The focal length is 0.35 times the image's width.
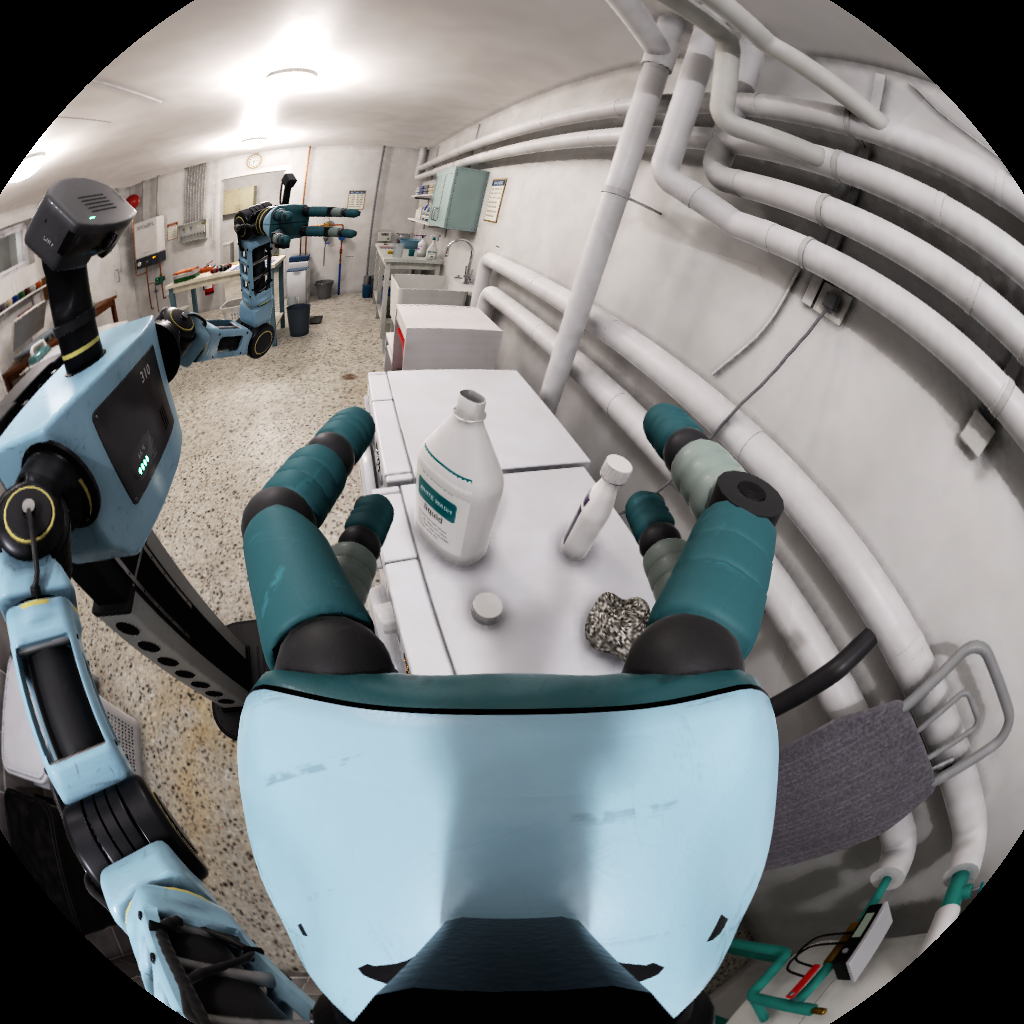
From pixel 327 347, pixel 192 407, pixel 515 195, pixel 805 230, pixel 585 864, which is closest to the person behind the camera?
pixel 585 864

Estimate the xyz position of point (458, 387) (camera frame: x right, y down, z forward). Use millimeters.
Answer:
(-188, -436, 1214)

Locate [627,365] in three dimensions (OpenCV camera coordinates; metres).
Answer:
(0.419, -0.531, 1.199)

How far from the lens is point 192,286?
199.4 centimetres

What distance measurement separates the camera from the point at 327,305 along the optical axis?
155.77 inches

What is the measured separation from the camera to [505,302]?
67.11 inches

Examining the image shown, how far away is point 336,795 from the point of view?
0.02 metres

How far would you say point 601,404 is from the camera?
1.18 metres

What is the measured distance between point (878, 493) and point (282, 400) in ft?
10.60

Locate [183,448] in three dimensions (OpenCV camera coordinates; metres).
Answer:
(-2.255, -0.436, 1.746)

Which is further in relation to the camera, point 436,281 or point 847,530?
point 436,281

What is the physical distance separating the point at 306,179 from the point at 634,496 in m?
5.96

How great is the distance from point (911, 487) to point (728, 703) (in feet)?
2.98

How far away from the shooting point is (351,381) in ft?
8.69

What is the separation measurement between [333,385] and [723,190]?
9.273ft

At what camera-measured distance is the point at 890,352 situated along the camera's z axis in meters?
0.41

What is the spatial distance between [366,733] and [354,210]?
0.67 metres

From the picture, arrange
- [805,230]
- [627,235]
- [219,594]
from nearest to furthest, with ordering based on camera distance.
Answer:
[805,230]
[627,235]
[219,594]

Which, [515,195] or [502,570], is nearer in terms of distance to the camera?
[502,570]

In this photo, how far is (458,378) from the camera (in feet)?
4.14

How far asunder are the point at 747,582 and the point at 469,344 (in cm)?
165.8

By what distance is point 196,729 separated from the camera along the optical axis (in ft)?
2.76

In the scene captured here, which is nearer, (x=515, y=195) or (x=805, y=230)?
(x=805, y=230)
